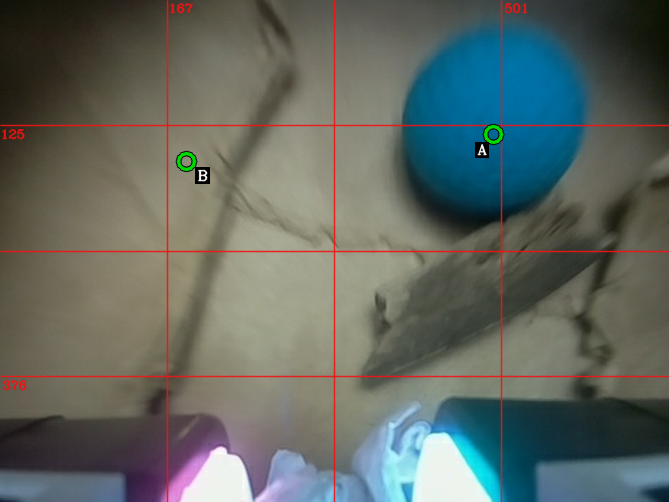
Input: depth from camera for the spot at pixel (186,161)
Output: roughly 4.6 in
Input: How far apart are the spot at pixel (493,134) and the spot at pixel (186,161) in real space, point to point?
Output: roughly 2.9 in
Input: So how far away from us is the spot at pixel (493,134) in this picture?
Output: roughly 3.9 in
